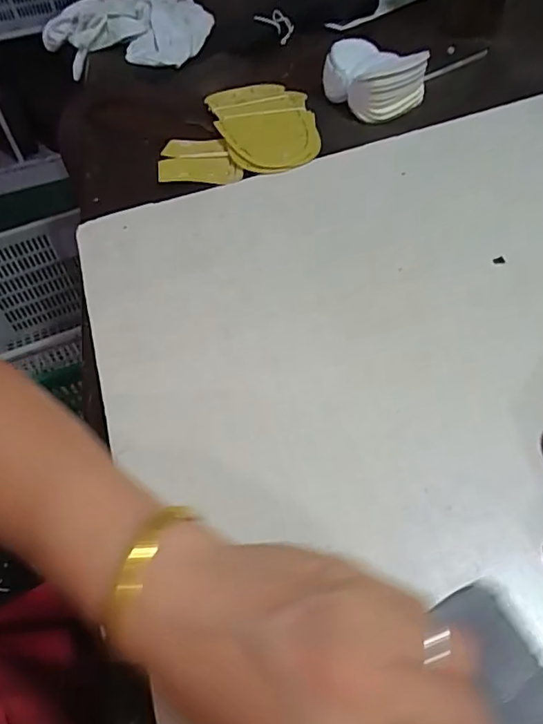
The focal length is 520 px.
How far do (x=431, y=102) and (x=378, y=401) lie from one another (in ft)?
1.437

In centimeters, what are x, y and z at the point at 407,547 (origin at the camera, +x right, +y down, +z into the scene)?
(6.9, 9.4, 26.4)

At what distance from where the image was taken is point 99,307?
15.90 inches

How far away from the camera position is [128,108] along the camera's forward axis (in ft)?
2.014

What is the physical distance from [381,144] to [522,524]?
395 millimetres

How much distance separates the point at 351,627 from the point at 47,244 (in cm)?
135.3

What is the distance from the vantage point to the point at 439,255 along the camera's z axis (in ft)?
1.338

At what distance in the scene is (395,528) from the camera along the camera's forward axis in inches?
10.65

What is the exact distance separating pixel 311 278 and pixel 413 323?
0.088 m

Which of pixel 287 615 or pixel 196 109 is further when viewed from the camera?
pixel 196 109

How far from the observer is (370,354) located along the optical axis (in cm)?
35.6

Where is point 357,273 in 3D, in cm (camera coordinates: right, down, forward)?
(6.8, -7.0, 41.2)

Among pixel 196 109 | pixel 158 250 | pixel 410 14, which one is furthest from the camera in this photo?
pixel 410 14

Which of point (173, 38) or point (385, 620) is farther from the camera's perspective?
point (173, 38)

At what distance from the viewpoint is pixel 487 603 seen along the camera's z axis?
0.245 meters

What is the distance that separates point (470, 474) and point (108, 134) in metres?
0.562

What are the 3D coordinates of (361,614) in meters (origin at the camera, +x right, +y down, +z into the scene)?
(0.032, 0.089, 0.183)

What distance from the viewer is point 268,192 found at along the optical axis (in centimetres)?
48.6

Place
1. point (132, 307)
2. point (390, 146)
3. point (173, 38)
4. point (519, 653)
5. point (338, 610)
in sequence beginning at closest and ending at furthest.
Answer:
point (338, 610)
point (519, 653)
point (132, 307)
point (390, 146)
point (173, 38)

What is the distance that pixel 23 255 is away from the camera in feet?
4.352

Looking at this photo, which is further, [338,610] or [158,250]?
[158,250]

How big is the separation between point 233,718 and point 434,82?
66.8 cm

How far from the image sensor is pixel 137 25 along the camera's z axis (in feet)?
2.459
